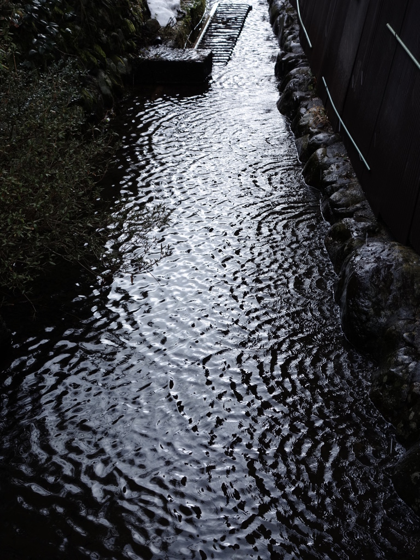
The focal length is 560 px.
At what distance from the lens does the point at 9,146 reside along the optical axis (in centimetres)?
551

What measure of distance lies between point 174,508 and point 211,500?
288mm

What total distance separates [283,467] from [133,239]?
13.2 ft

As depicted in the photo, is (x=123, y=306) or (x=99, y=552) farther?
(x=123, y=306)

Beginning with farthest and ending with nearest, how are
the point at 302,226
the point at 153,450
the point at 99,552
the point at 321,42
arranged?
the point at 321,42, the point at 302,226, the point at 153,450, the point at 99,552

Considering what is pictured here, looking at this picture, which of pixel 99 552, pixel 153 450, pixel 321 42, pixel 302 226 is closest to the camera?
pixel 99 552

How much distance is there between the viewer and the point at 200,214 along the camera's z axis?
828cm

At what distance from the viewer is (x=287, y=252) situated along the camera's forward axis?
7.46 metres

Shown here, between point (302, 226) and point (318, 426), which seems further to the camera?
point (302, 226)

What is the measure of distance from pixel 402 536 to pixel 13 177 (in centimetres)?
439

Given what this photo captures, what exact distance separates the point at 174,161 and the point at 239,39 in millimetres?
9761

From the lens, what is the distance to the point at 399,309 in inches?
221

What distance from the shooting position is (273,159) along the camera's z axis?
1019 centimetres

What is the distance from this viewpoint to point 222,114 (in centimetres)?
1202

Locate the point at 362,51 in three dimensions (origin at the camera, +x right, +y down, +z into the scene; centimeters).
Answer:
(236, -355, 869)

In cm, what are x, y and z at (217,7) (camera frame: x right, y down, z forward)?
(27, -1002, 2059)

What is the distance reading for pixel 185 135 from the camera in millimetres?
10961

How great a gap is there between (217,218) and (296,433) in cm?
409

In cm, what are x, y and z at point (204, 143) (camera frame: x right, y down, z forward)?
(-11, -260, 1066)

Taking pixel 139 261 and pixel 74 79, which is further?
pixel 74 79

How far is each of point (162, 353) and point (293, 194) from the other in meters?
4.30

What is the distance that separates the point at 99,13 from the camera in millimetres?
12414

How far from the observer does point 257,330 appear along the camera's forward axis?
6051 mm
